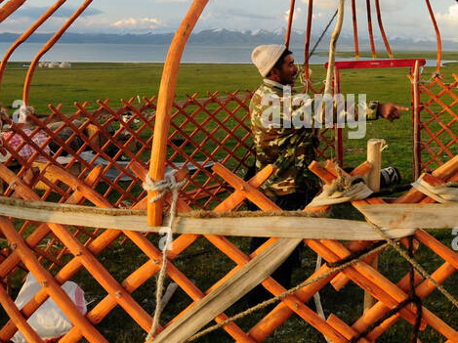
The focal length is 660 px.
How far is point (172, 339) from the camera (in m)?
2.543
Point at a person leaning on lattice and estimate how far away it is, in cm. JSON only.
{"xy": [295, 133], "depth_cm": 457.7}
